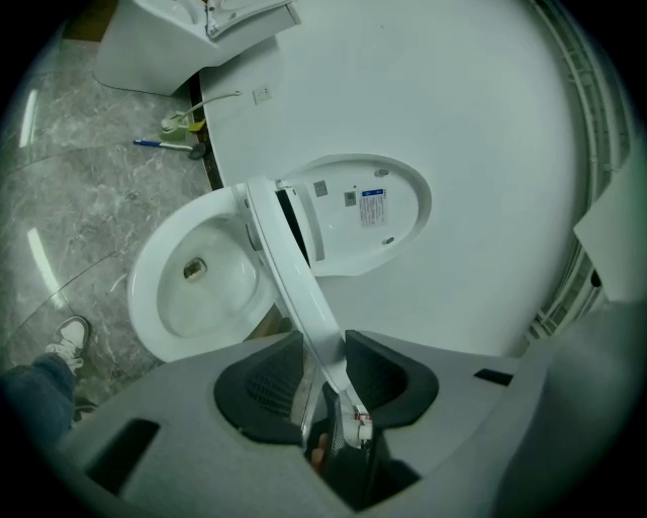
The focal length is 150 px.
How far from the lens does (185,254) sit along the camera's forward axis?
1.355ft

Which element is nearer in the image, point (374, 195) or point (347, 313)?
point (374, 195)

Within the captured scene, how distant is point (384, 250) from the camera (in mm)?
594

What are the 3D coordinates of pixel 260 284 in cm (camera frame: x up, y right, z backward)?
(-8.7, -19.3, -44.3)

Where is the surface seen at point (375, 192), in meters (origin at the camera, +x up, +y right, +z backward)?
(0.227, 0.186, -0.503)

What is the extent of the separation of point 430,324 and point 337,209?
95.0 cm

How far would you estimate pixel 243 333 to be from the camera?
32.7 centimetres

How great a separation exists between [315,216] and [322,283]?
1.359 feet

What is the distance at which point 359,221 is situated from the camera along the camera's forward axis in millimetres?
550

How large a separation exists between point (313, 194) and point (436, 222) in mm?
518

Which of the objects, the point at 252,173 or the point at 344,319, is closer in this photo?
the point at 252,173

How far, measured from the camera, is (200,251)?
1.483ft

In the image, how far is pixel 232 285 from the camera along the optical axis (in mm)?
469

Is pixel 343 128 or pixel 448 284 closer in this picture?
pixel 343 128

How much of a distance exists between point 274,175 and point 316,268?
0.452 meters

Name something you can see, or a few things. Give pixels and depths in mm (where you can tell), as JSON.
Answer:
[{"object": "white toilet seat", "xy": [293, 274]}, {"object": "bowl", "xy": [192, 278], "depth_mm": 438}]

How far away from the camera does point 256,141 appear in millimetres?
550

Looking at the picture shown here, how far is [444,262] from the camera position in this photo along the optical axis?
24.85 inches
